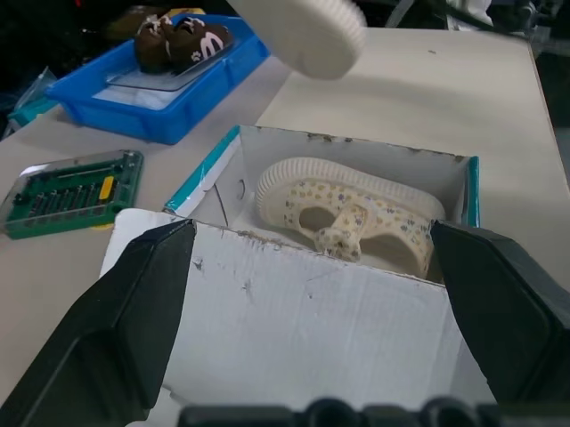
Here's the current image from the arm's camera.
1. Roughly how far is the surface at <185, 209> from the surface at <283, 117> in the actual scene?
The estimated distance from the surface at <283, 117> to the surface at <185, 209> is 27.5 cm.
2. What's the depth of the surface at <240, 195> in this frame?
The surface at <240, 195> lies at roughly 34.8 cm from the camera.
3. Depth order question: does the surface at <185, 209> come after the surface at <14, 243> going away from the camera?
nope
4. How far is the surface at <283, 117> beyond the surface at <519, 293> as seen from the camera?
From the camera, the surface at <283, 117> is more distant than the surface at <519, 293> by 43.4 cm.
